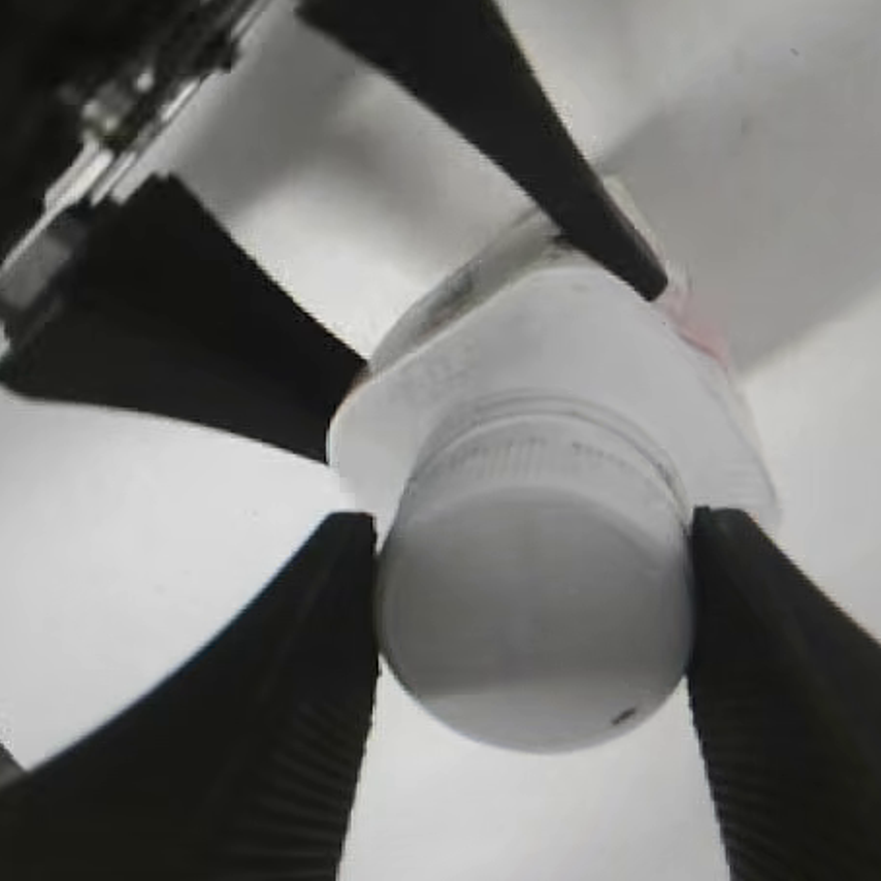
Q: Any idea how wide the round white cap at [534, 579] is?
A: 3.6 cm.
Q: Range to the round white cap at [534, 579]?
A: 10.9 cm.
